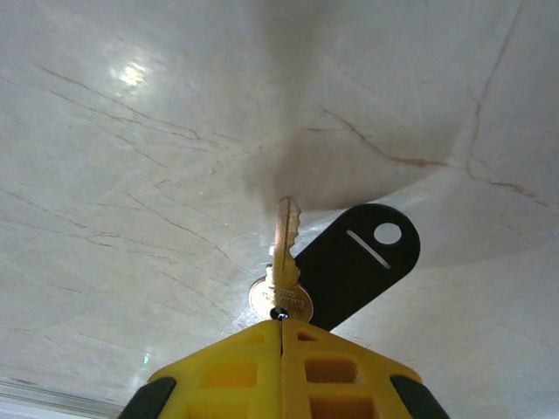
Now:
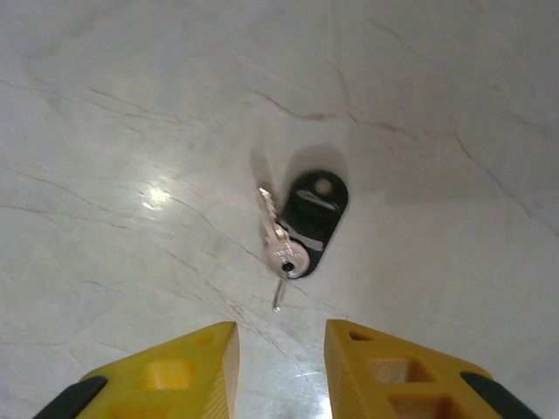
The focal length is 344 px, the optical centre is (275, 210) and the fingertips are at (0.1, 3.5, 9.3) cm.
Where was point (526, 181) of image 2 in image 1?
out of view
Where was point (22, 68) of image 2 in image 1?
out of view
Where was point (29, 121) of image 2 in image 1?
out of view
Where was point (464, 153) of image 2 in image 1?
out of view
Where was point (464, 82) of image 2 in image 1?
out of view
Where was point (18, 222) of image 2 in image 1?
out of view
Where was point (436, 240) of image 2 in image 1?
[502, 302]
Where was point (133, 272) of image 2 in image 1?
[120, 286]
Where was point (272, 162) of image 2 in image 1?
[327, 204]
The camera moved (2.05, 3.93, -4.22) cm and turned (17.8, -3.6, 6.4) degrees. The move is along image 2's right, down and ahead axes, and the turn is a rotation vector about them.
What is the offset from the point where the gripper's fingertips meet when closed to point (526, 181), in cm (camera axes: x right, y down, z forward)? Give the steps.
Same point in image 1: out of view, so can't triangulate
Estimated depth ≈ 11.9 cm
Right of the camera = (x - centre x) * depth / focal length = (526 - 275) * 11.9 / 344 = 8.7 cm
Down from the camera = (y - centre y) * depth / focal length = (181 - 210) * 11.9 / 344 = -1.0 cm
From the fingertips = (right, down, depth) - fingertips = (8.7, -1.0, 11.9) - (0.1, 3.5, 9.3) = (8.6, -4.5, 2.6) cm
If I closed now, would that point be between the fingertips? no
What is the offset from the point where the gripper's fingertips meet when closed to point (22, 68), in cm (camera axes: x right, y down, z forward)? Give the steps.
Same point in image 1: out of view, so can't triangulate
Estimated depth ≈ 11.0 cm
Right of the camera = (x - centre x) * depth / focal length = (22 - 275) * 11.0 / 344 = -8.1 cm
Down from the camera = (y - centre y) * depth / focal length = (68 - 210) * 11.0 / 344 = -4.5 cm
From the fingertips = (right, down, depth) - fingertips = (-8.1, -4.5, 11.0) - (0.1, 3.5, 9.3) = (-8.2, -8.0, 1.7) cm
If I closed now, would that point be between the fingertips? no
